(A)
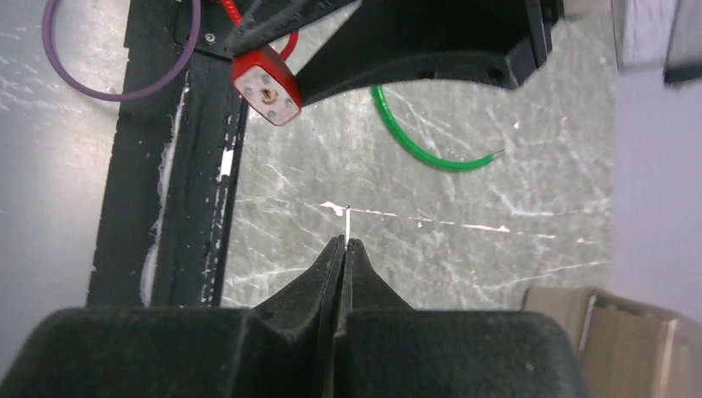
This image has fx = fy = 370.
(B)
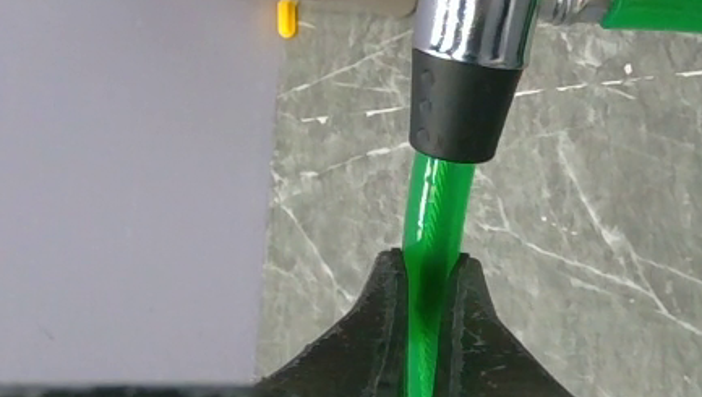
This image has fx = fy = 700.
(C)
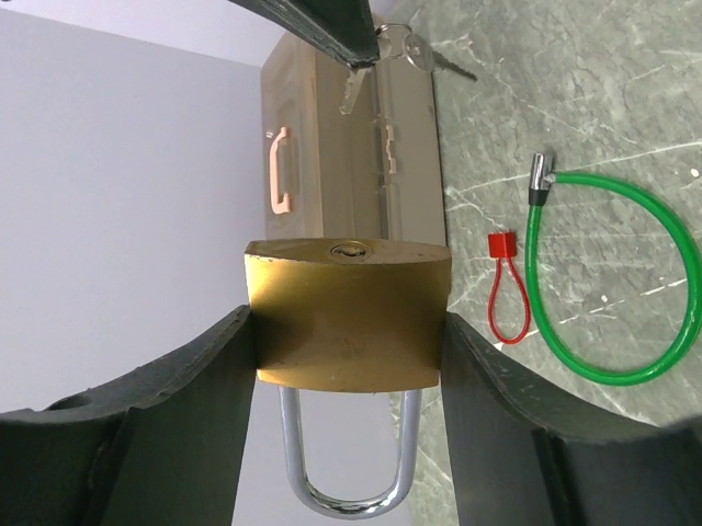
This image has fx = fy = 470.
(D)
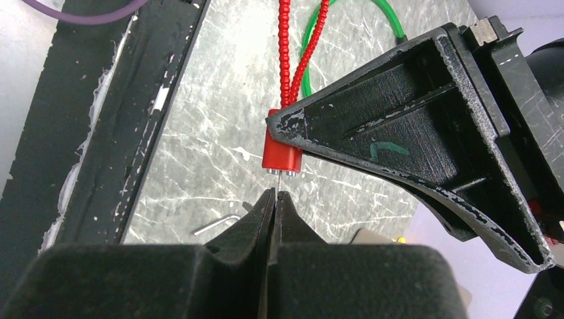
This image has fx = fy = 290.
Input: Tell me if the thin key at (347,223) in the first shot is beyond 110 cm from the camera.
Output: No
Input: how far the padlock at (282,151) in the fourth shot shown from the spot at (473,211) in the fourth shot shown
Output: 8.5 cm
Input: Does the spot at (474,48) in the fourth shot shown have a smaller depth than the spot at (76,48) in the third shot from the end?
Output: Yes
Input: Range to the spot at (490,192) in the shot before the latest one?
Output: 61.5 cm
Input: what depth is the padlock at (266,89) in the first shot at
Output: 16.9 cm
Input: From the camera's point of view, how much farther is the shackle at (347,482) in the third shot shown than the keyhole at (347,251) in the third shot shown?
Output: 60.7 cm
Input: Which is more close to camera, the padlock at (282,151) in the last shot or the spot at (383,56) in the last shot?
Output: The spot at (383,56) in the last shot
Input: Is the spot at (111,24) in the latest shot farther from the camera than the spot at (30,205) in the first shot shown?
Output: No
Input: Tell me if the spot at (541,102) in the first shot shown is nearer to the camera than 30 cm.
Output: No
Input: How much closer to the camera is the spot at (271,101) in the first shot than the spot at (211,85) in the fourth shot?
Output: 21.2 cm
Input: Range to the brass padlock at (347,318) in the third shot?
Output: 12.9 cm
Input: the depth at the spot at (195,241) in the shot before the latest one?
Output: 77.6 cm
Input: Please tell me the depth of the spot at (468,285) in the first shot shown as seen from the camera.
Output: 56.2 cm
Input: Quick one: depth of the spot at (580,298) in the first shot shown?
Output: 51.4 cm
